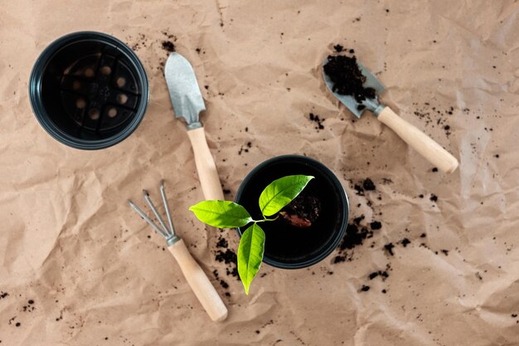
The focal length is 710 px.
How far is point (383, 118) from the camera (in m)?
0.90
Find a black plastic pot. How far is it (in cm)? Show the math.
Position in the image: (89, 90)
Edges: (37, 59), (140, 121)
Size in pixels = √((140 - 37)² + (121 - 59)²) = 120 px
Physical size ≈ 15.2 cm
Depth = focal length · physical size / size in pixels = 710 · 15.2 / 120 = 89.9 cm
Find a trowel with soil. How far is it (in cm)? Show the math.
Position in the image: (367, 98)
Edges: (324, 60), (455, 169)
Size in pixels = √((455 - 324)² + (169 - 60)²) = 170 px
Physical size ≈ 21.8 cm
Depth = focal length · physical size / size in pixels = 710 · 21.8 / 170 = 91.0 cm
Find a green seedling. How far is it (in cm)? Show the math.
Position in the image: (244, 218)
Edges: (239, 273), (295, 175)
Size in pixels = √((295 - 239)² + (273 - 175)²) = 113 px
Physical size ≈ 12.1 cm
Depth = focal length · physical size / size in pixels = 710 · 12.1 / 113 = 76.0 cm
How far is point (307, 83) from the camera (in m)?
0.92
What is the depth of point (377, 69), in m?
0.92
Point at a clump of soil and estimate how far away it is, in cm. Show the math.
Position in the image: (347, 77)
Edges: (328, 56), (367, 98)
Size in pixels = √((367 - 328)² + (98 - 56)²) = 57 px
Physical size ≈ 7.4 cm
Depth = focal length · physical size / size in pixels = 710 · 7.4 / 57 = 92.2 cm
